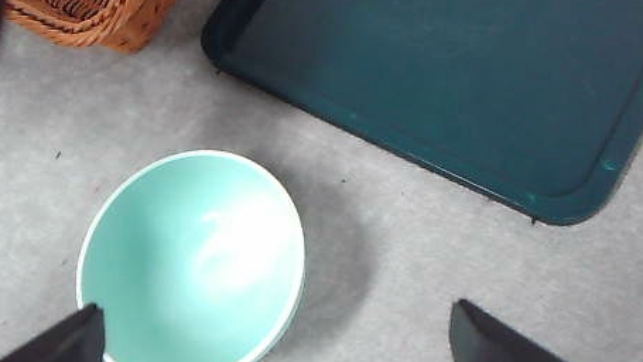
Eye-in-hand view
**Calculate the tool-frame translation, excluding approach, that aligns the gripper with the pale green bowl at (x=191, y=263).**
5 centimetres left, 12 centimetres down

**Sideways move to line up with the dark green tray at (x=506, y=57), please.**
13 centimetres right

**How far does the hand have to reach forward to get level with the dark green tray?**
26 centimetres

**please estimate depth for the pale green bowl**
37 centimetres

